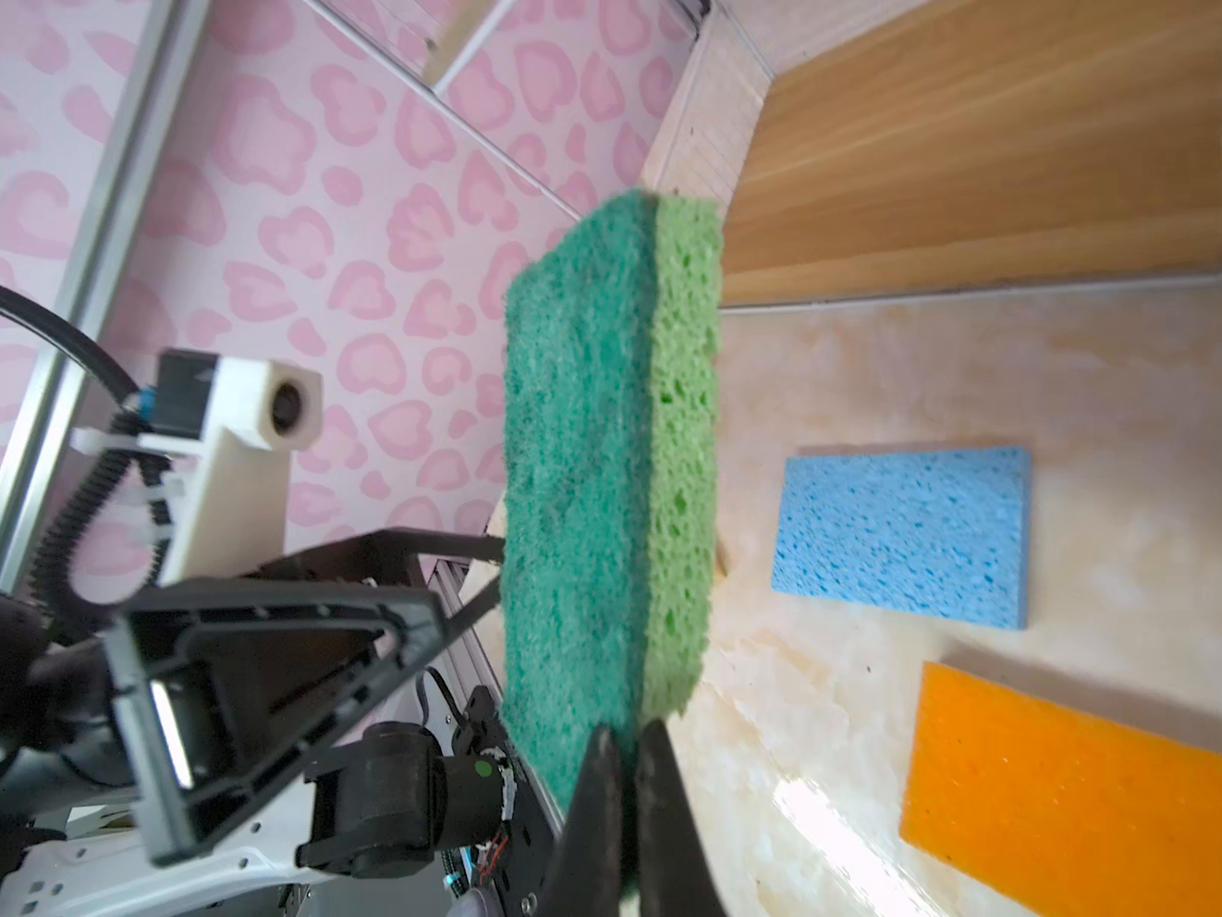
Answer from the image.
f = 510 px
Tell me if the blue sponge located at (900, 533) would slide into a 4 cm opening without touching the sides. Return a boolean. False
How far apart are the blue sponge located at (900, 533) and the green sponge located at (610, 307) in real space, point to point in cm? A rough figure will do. 22 cm
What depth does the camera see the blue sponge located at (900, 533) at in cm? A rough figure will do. 25 cm
